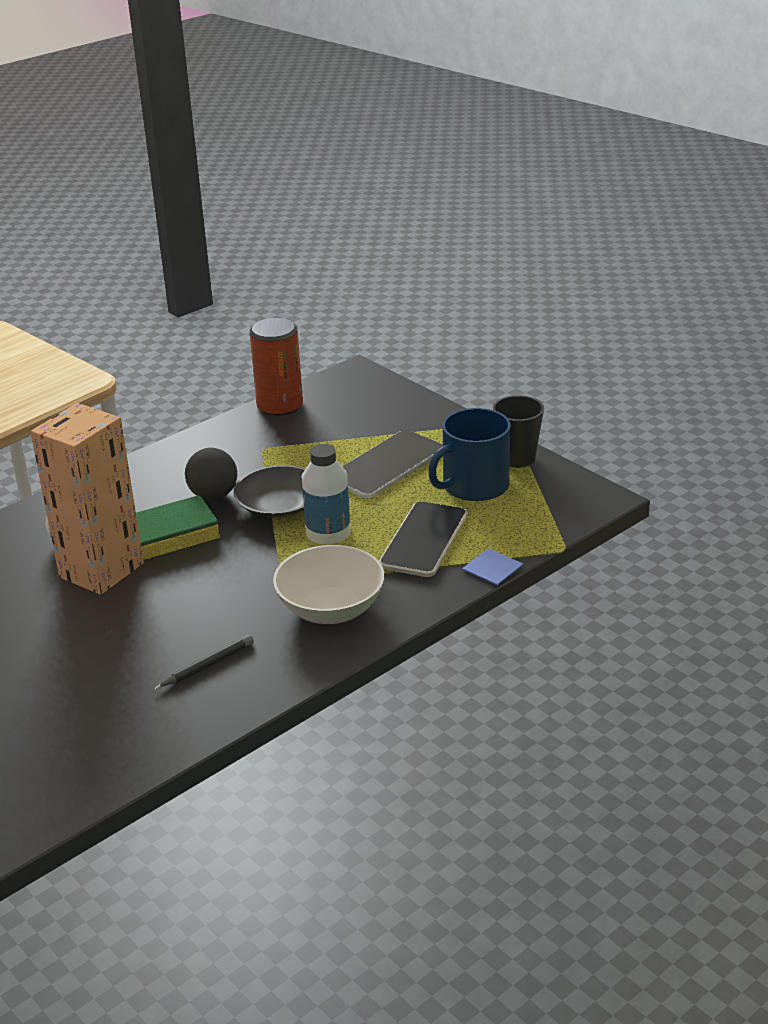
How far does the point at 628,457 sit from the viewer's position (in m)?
3.257

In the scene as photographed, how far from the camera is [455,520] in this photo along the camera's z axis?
175.2cm

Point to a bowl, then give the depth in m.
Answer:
[271,491], 1.829 m

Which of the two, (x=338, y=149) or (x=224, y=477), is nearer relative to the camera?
(x=224, y=477)

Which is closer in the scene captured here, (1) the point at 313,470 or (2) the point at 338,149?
(1) the point at 313,470

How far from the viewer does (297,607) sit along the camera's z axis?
1.566 m

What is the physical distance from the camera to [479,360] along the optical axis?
3.677 metres

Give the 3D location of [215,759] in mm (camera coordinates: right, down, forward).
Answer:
(-169, 249, 1441)

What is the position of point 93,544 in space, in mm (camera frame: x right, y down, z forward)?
(-330, 37, 1629)

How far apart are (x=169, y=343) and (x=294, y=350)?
1.925m

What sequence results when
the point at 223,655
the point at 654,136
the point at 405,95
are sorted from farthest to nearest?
the point at 405,95, the point at 654,136, the point at 223,655

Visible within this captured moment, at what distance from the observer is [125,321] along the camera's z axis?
394.3 centimetres

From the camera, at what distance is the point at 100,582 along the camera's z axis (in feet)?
5.444

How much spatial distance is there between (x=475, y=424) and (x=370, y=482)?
153 mm

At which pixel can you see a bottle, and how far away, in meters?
(326,497), 1.696 meters

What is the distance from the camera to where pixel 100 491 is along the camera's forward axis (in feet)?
5.294

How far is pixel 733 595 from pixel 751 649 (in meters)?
0.168

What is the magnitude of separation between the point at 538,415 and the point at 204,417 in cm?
177.8

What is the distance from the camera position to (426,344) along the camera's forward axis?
12.344ft
